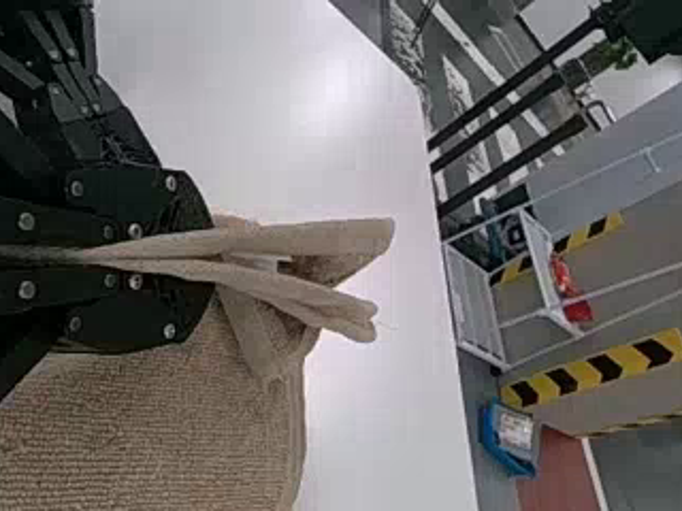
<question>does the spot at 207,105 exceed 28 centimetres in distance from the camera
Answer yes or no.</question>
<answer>Yes</answer>
